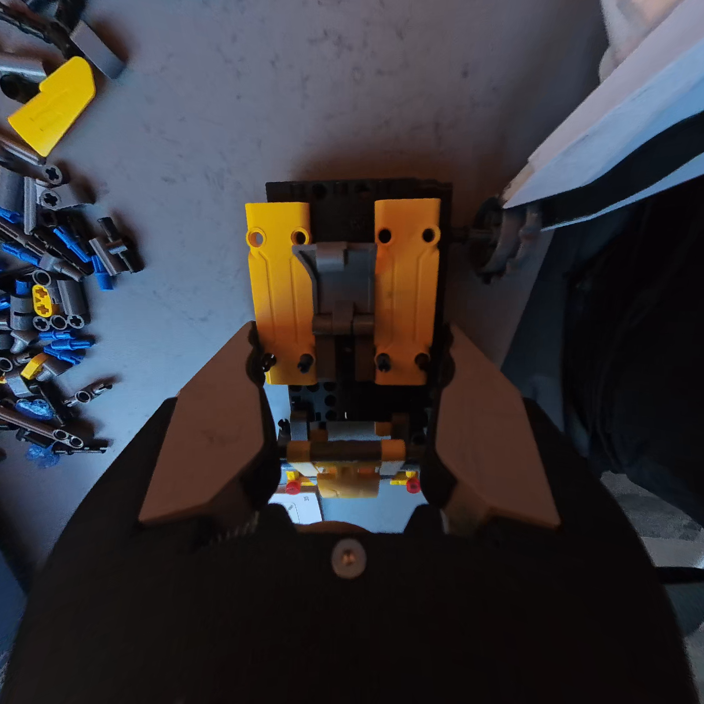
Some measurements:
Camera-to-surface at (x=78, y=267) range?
Approximately 13.3 cm

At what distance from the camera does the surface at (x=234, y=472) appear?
Approximately 6.7 cm

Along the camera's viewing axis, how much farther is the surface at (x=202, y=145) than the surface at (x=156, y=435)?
Approximately 4.9 cm

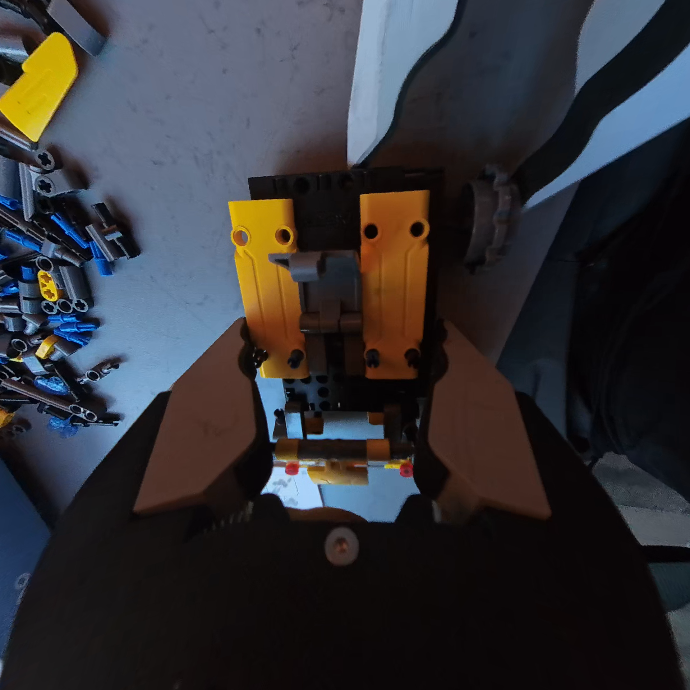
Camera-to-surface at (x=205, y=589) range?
Approximately 4.5 cm

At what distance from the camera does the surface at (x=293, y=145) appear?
Approximately 12.1 cm

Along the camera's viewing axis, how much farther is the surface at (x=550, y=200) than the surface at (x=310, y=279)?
Approximately 3.4 cm

